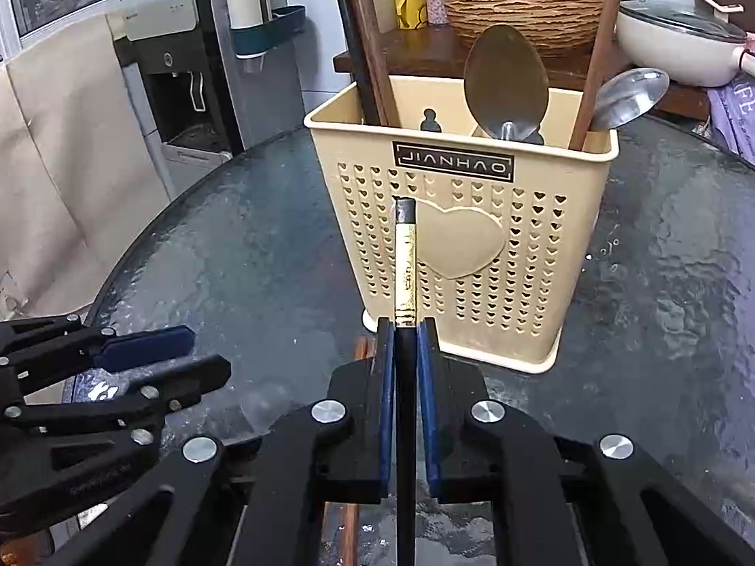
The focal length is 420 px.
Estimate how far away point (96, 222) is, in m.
0.884
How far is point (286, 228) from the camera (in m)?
0.389
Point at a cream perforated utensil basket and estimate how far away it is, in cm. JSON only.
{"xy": [506, 214], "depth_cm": 17.8}
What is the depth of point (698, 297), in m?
0.268
